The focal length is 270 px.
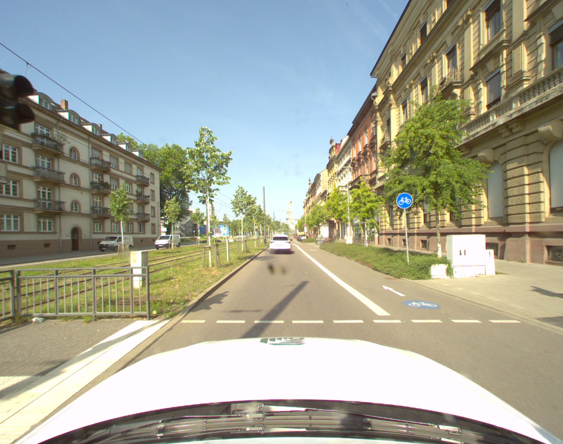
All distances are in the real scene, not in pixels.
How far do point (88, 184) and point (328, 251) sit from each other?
31464mm

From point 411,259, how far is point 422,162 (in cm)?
392

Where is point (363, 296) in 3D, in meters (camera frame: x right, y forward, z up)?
(2.07, 6.75, -1.85)

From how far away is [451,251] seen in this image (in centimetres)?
966

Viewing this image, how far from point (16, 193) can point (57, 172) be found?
5162mm

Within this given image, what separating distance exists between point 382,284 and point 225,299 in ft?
16.0

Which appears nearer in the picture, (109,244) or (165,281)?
(165,281)

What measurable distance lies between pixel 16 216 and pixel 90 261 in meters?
14.9

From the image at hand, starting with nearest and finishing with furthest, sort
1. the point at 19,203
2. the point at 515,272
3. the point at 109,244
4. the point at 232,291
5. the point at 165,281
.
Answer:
the point at 232,291 < the point at 165,281 < the point at 515,272 < the point at 19,203 < the point at 109,244

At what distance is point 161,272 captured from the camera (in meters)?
11.8

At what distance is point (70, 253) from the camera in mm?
28502

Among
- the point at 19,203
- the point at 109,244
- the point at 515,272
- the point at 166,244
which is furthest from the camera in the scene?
the point at 166,244

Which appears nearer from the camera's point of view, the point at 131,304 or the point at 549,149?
the point at 131,304

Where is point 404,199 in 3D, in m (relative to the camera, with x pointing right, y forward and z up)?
(4.75, 10.56, 0.84)

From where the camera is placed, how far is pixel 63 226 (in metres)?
30.3

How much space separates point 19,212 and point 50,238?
425 centimetres

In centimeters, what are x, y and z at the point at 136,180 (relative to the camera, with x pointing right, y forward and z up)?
(-2429, 4550, 674)

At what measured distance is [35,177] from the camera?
1055 inches

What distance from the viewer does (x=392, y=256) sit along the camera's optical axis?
12294mm

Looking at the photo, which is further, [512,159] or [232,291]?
[512,159]

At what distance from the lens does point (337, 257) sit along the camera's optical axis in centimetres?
1879

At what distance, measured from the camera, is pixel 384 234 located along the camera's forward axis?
1143 inches

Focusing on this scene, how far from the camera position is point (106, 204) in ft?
124
